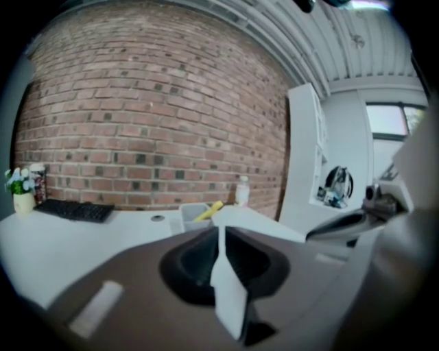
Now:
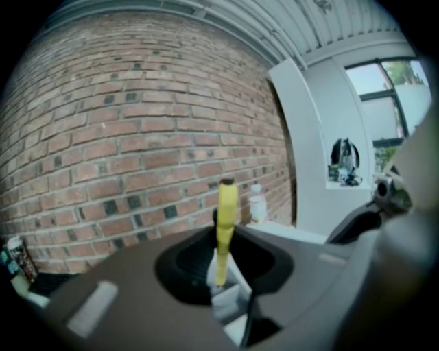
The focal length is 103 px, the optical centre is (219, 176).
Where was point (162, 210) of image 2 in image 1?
[175, 171]
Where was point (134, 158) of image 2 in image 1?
[167, 132]
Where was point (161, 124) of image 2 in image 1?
[190, 116]
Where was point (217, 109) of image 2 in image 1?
[232, 114]
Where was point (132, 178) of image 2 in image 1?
[162, 145]
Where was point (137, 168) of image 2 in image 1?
[167, 139]
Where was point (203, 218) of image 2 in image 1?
[200, 187]
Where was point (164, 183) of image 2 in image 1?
[182, 154]
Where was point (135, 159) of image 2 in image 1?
[168, 133]
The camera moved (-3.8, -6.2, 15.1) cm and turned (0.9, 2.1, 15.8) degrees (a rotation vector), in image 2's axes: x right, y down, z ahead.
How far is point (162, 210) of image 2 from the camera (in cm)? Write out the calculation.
In image 1: (175, 171)
Lens distortion: too large to triangulate
Estimated depth ≈ 28.7 cm
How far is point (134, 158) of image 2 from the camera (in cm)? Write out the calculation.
In image 1: (167, 132)
Lens distortion: too large to triangulate
Estimated depth ≈ 24.8 cm
